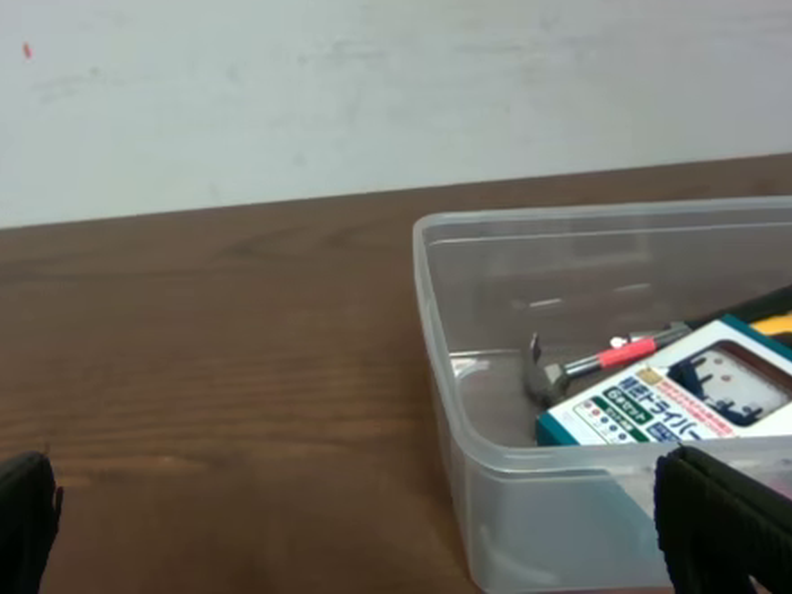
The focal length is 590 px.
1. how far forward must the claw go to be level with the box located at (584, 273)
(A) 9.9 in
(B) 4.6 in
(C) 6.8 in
(A)
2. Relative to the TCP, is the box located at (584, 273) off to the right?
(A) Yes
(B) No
(A)
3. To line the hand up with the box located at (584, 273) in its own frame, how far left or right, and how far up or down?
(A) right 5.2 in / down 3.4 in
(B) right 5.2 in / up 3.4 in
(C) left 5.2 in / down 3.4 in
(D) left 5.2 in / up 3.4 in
(A)
